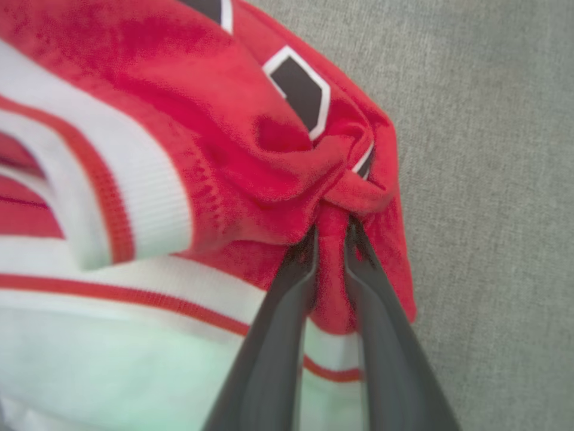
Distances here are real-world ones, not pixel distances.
<question>How far is the spot at pixel <457, 88> located from the spot at pixel <472, 63>? Reply in plain English.</question>
<answer>In the real scene, the spot at pixel <457, 88> and the spot at pixel <472, 63> are separated by 1.6cm, point to point.</answer>
<question>Distance between the spot at pixel <551, 16> and the spot at pixel <538, 243> please
Reply in plain English.</question>
<answer>The distance from the spot at pixel <551, 16> to the spot at pixel <538, 243> is 11.6cm.</answer>
<question>Please estimate how far the spot at pixel <467, 119> lies from the spot at pixel <510, 222>. Reply in plain English.</question>
<answer>The distance separating the spot at pixel <467, 119> and the spot at pixel <510, 222> is roughly 4.8cm.</answer>
<question>Given 27cm, is the spot at pixel <467, 119> nearer the camera than that? Return a boolean.</question>
<answer>True</answer>
<question>Estimate depth: the spot at pixel <472, 63>. Reply in plain English.</question>
<answer>In this image, the depth of the spot at pixel <472, 63> is roughly 12.1cm.</answer>
<question>Range to the spot at pixel <457, 88>? Reply in plain English.</question>
<answer>The camera depth at the spot at pixel <457, 88> is 12.0cm.</answer>
